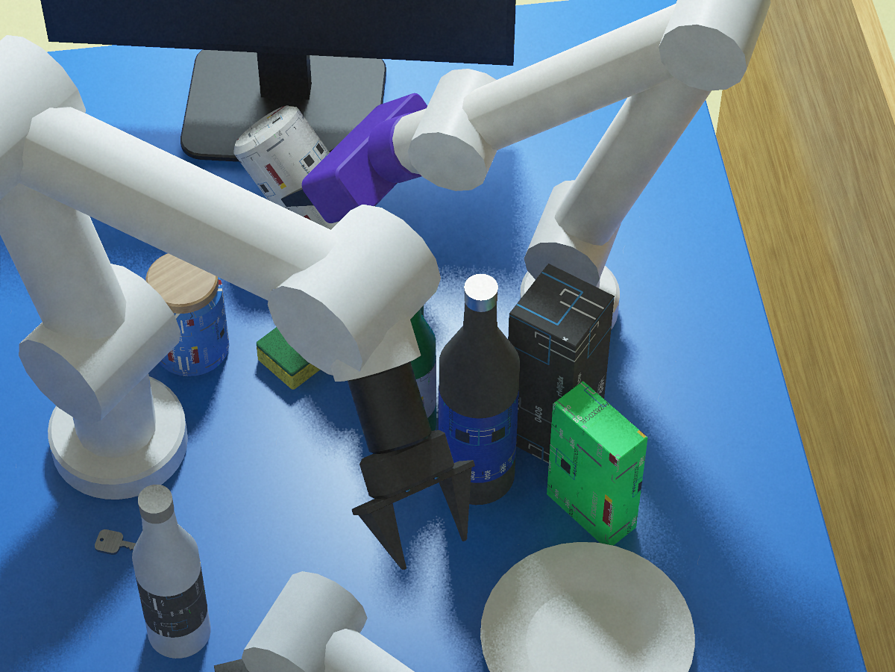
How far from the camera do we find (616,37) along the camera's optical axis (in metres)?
2.043

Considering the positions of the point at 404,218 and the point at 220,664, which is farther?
the point at 404,218

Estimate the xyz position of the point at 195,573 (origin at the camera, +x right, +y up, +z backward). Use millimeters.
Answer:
(-228, -215, -2062)

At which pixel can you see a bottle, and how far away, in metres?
(481, 394), 2.108 metres

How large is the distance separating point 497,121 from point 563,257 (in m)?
0.205

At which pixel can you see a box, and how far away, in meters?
(596, 464), 2.140 meters

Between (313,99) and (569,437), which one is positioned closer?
(569,437)

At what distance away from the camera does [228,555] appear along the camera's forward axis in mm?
2222

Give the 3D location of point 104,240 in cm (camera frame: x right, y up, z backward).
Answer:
(-37.0, 10.3, -245.9)

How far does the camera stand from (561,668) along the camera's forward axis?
7.033ft

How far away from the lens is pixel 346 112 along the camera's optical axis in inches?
100.68

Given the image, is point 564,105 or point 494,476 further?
point 494,476

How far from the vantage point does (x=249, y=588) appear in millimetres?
2200

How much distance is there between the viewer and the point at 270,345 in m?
2.337

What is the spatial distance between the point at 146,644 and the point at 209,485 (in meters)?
0.186

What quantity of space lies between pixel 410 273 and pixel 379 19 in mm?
556

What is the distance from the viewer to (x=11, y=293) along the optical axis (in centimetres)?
241.5

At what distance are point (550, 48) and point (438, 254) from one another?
1.088 ft

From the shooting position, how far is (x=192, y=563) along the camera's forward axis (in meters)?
2.050
